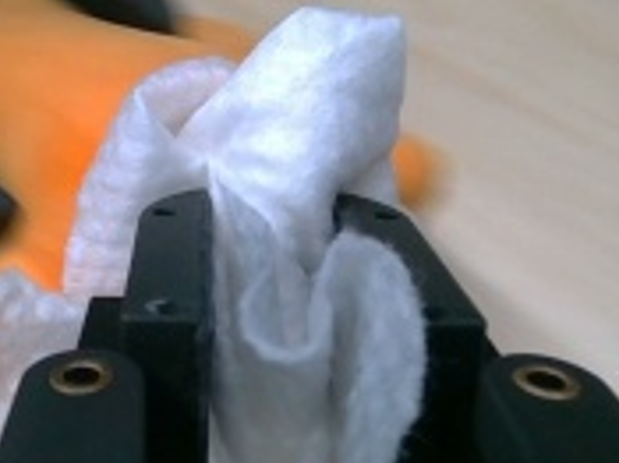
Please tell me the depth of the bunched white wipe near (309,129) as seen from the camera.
~104mm
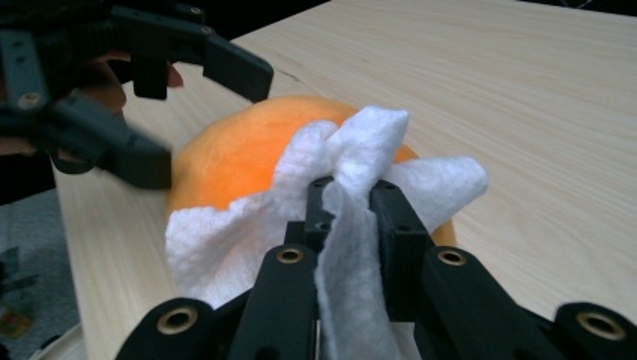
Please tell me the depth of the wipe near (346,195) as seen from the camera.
~88mm
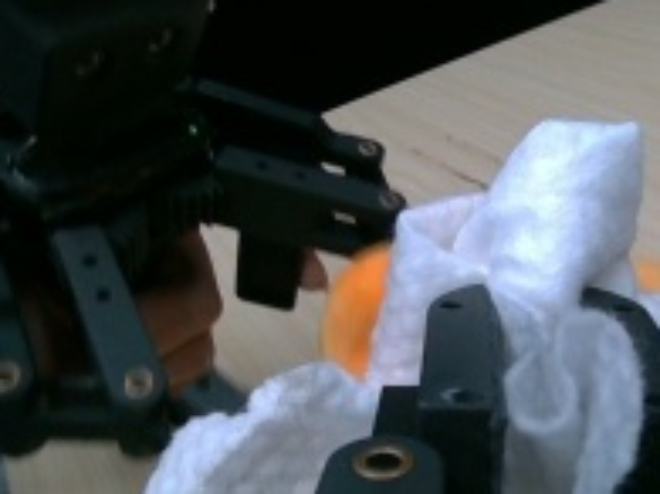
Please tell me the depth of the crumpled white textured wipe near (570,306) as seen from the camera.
~92mm
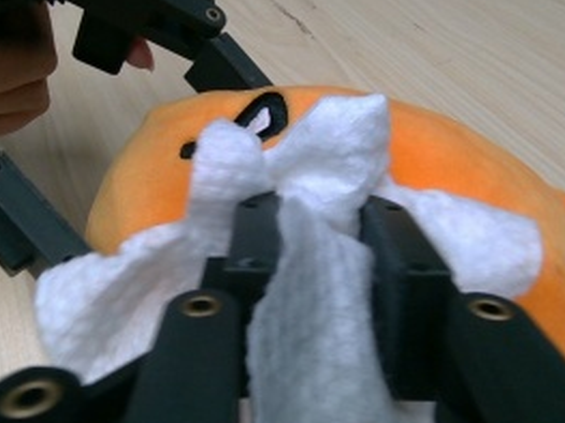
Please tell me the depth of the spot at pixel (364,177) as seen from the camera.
~95mm
